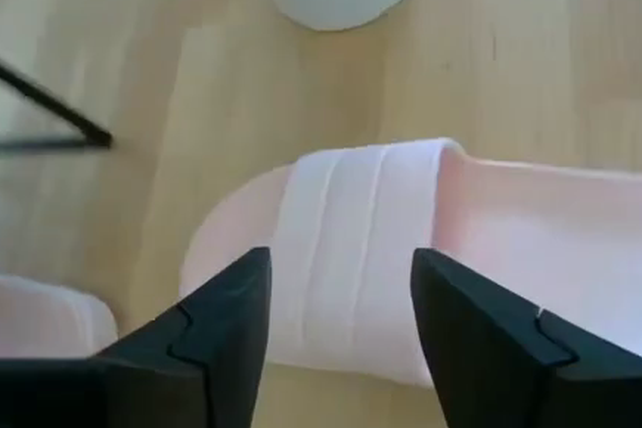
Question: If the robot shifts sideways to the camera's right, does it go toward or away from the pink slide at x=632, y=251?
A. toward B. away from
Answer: A

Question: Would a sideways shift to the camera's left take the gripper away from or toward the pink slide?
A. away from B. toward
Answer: A

